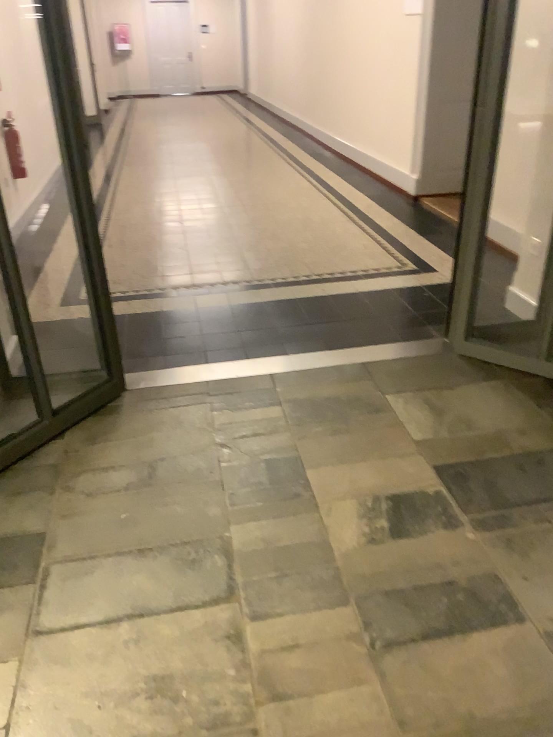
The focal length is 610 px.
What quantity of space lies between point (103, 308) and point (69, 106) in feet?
2.52

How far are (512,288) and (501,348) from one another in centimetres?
67

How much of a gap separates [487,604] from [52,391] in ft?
6.26

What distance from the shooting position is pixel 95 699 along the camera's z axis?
4.86 feet

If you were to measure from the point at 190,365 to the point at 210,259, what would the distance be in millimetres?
1629

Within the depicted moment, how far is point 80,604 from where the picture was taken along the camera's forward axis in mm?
1740

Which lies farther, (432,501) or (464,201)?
(464,201)

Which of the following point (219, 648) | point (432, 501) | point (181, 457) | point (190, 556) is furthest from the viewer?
point (181, 457)

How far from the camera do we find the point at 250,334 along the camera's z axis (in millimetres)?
3285

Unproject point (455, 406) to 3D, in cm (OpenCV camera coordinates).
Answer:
(76, 19, 258)

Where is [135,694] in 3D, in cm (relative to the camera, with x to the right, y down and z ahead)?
(-34, 82, 149)

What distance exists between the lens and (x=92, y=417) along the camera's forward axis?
102 inches

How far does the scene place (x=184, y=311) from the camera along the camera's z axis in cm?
356

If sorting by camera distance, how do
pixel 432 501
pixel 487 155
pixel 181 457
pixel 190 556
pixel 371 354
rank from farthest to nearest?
1. pixel 371 354
2. pixel 487 155
3. pixel 181 457
4. pixel 432 501
5. pixel 190 556

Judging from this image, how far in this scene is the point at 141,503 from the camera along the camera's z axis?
2.10 meters

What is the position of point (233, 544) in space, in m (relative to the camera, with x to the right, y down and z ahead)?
(-0.13, 0.58, 1.91)

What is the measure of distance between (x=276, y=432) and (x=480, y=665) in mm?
1174

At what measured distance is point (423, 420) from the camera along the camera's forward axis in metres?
2.50

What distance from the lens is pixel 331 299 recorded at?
3676mm

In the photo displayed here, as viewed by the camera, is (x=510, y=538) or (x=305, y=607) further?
(x=510, y=538)

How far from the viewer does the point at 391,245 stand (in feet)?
15.3

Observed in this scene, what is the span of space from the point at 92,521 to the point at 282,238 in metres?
3.11

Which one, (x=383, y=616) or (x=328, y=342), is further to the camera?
(x=328, y=342)
